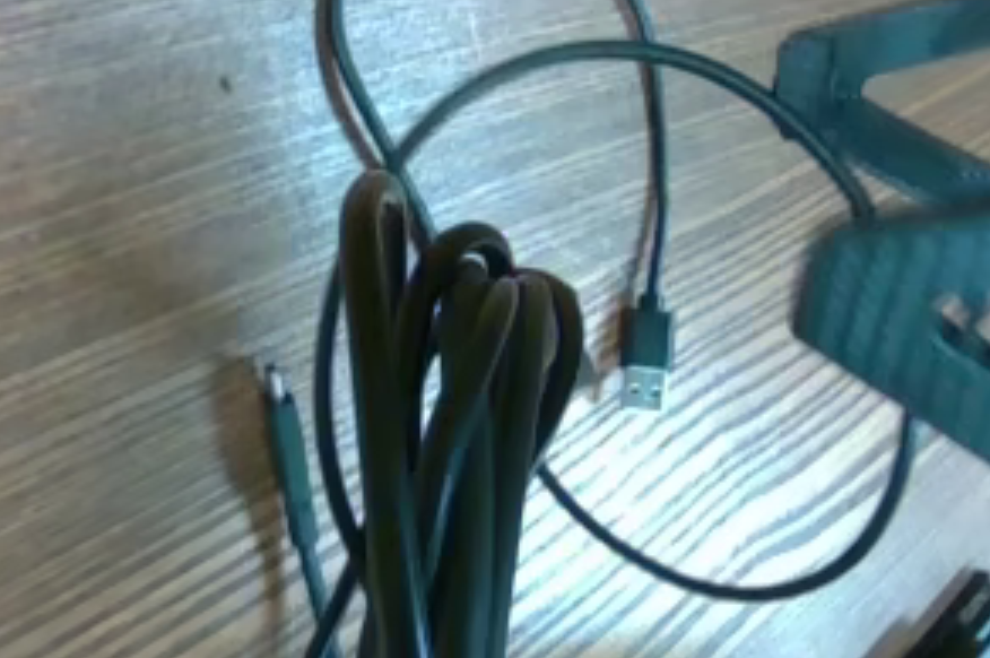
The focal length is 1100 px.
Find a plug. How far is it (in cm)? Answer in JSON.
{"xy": [645, 320], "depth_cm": 31.5}
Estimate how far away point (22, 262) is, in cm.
20.0
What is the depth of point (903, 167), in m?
0.194
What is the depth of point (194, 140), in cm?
22.0
